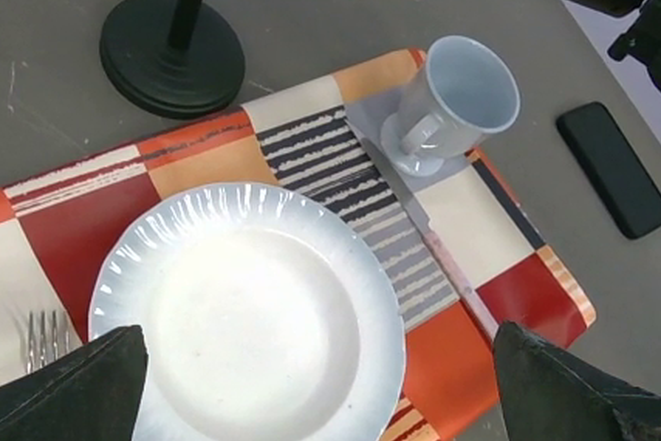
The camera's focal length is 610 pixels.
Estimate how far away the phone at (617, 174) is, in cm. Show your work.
True span ≈ 15.0 cm
Opposite edges: (576, 109), (652, 231)
Span in the image = √((652 - 576)² + (231 - 109)²) = 144 px
Distance from the camera = focal length × true span / span in the image = 610 × 15.0 / 144 = 63.5 cm
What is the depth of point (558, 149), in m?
0.623
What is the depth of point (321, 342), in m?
0.426
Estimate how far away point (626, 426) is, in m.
0.085
